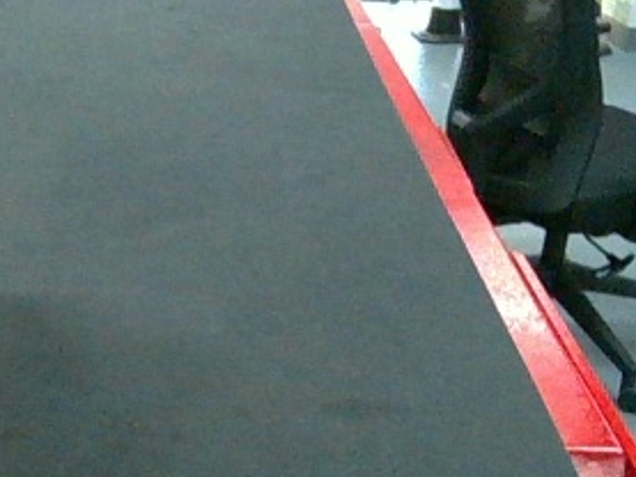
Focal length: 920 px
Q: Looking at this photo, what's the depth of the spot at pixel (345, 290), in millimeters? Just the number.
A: 608
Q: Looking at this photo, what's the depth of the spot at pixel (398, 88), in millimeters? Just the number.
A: 1034
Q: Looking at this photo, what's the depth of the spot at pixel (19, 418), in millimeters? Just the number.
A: 453
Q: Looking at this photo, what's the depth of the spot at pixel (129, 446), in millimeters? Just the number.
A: 441
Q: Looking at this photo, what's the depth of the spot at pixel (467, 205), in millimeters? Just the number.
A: 754
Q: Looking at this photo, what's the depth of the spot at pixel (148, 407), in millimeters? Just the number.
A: 470
